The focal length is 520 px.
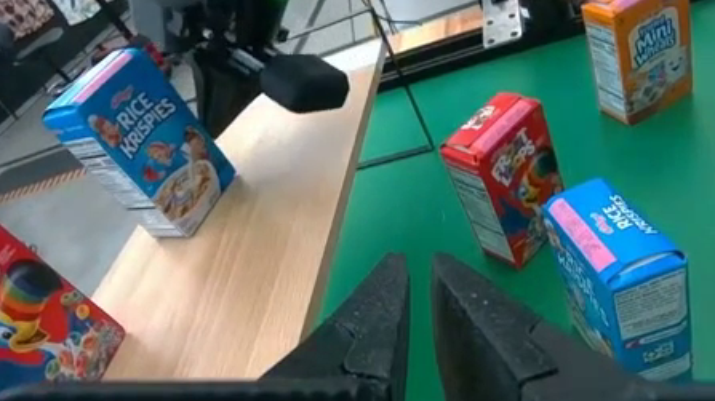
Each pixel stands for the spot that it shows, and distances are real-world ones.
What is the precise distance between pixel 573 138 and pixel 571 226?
10.12 inches

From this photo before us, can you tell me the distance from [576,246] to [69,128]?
1.001 feet

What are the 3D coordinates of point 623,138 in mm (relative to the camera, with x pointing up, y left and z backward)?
(59, -250, -477)

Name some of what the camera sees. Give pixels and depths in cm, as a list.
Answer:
- shelf [224, 259]: 35.3 cm

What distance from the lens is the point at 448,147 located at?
37.6 centimetres

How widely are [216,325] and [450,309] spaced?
251 millimetres

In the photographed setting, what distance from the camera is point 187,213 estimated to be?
391 millimetres

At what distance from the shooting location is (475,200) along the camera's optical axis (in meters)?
0.39

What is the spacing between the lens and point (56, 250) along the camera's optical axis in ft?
9.00

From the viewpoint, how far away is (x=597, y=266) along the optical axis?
10.02 inches

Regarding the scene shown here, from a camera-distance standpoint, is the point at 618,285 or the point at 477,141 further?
the point at 477,141

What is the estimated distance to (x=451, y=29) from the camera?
762 millimetres

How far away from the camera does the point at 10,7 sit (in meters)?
4.50

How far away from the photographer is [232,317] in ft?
1.01

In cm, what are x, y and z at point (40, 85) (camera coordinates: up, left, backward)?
(107.6, 294.9, -484.0)

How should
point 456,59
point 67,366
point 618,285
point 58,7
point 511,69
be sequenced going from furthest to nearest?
point 58,7 > point 456,59 > point 511,69 > point 67,366 > point 618,285

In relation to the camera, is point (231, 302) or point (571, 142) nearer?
point (231, 302)

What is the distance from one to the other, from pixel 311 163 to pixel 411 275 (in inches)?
5.92
